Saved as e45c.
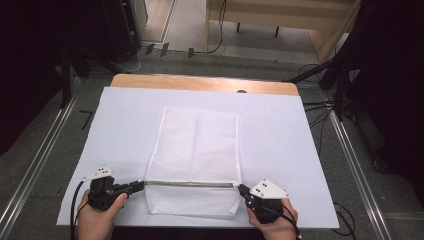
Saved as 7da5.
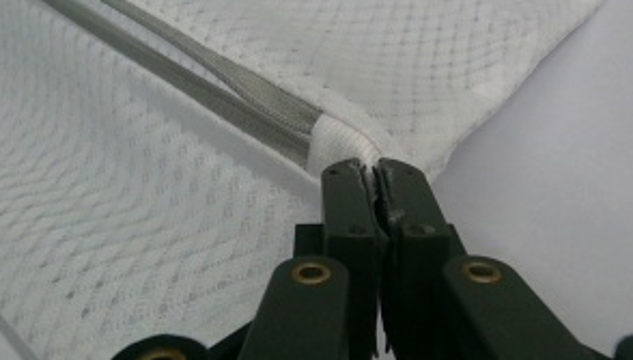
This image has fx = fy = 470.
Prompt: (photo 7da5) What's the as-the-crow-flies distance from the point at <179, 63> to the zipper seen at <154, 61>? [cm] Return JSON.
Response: {"estimate_cm": 1.0}

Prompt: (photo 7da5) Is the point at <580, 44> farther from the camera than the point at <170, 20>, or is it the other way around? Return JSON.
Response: {"estimate": "point at <580, 44>"}

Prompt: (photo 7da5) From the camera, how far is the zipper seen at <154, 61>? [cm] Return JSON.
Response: {"estimate_cm": 16.7}

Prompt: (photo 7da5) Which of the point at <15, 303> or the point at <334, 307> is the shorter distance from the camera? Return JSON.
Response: {"estimate": "point at <334, 307>"}

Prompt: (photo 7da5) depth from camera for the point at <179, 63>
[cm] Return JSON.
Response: {"estimate_cm": 16.4}

